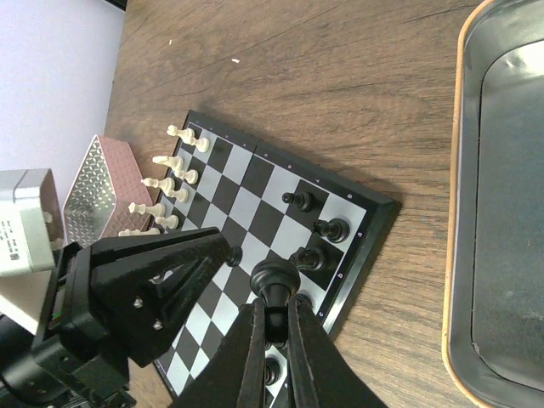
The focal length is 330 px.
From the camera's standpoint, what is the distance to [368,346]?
8.81 inches

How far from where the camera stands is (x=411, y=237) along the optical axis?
21.5 centimetres

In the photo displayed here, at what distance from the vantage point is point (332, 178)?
0.244m

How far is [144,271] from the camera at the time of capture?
0.597 ft

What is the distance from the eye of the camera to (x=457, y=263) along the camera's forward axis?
155 millimetres

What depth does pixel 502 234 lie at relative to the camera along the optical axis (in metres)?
0.181

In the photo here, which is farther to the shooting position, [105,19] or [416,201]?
[105,19]

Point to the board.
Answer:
(255,174)

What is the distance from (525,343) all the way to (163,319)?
0.647 ft

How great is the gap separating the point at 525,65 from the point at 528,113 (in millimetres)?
29

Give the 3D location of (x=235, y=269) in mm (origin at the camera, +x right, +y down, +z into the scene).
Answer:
(-31, 60, 301)

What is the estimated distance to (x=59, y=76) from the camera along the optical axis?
63.7 cm

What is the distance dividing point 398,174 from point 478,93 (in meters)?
0.067

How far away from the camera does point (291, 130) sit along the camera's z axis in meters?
0.301

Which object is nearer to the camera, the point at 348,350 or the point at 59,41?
the point at 348,350

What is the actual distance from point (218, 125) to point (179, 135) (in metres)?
0.052

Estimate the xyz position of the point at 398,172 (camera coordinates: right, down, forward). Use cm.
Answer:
(8.8, -2.1, 22.7)
